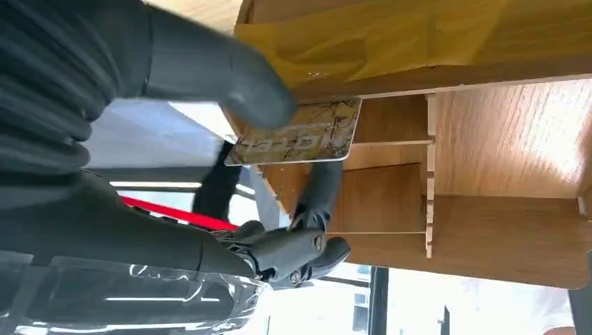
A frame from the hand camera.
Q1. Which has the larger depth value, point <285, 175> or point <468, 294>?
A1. point <468, 294>

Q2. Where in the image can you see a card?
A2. <297, 141>

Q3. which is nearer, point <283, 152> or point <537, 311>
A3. point <283, 152>

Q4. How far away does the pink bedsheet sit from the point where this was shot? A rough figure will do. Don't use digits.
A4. not in view

